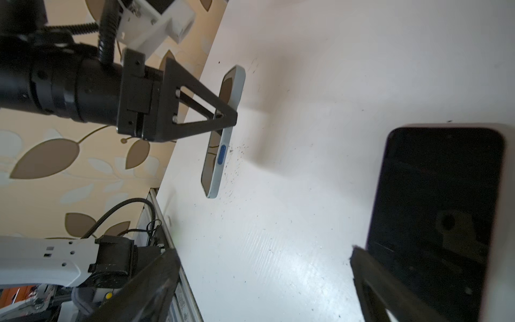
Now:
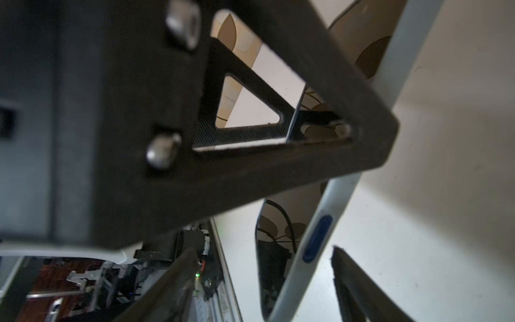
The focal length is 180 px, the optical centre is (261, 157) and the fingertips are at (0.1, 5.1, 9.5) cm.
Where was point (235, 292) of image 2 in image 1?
[190, 286]
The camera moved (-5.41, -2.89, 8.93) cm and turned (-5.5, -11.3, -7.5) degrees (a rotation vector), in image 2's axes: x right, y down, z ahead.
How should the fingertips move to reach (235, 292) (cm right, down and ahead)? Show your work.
In image 1: (190, 286)
Lens distortion: small
Without the rotation = (190, 286) rotated by (5.5, 11.3, 7.5) degrees = (218, 248)
Parallax in y = 248 - 292 = -44 px
Pixels from centre = 248 - 157 = 91 px
Depth = (focal length * move down - pixels from centre * move ahead) / parallax = (180 * (-2.89) - 91 * 8.93) / (-44) = (-520.2 - 812.63) / (-44) = -1332.83 / (-44) = 30.3 cm
Right of the camera ≈ -4.3 cm
Down from the camera ≈ 21.2 cm
Offset = (right, down, depth) - fingertips = (-4.3, 21.2, 30.3) - (0.1, 5.1, 9.5) = (-4.4, 16.1, 20.8) cm
Between the fingers? no
